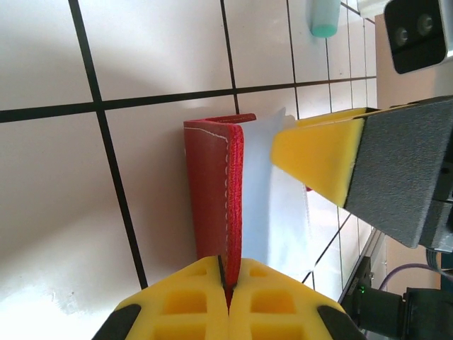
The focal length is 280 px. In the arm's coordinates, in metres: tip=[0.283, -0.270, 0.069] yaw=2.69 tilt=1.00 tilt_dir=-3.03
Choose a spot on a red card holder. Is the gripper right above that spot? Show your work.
Red card holder: pixel (214, 134)
Spot straight below the gripper: (125, 245)
Offset right in the image ≈ -0.006 m (as if seen from straight overhead; perspective puts the point's pixel right of the landing spot)
Offset up in the image ≈ 0.046 m
Image right, in the arm's axes = (cos(yaw), sin(yaw)) = (cos(2.69), sin(2.69)) = (-0.900, 0.436)
Image up, in the arm's axes = (-sin(yaw), cos(yaw)) = (-0.436, -0.900)
Move = offset right · image right + offset up · image up = -0.006 · (-0.900, 0.436) + 0.046 · (-0.436, -0.900) = (-0.015, -0.044) m
New position = tip + move = (0.283, -0.270) + (-0.015, -0.044) = (0.268, -0.314) m
Length of the move = √((-0.015)² + (-0.044)²) = 0.046 m
Lined up (within 0.02 m)? 0.046 ≥ 0.02, so no
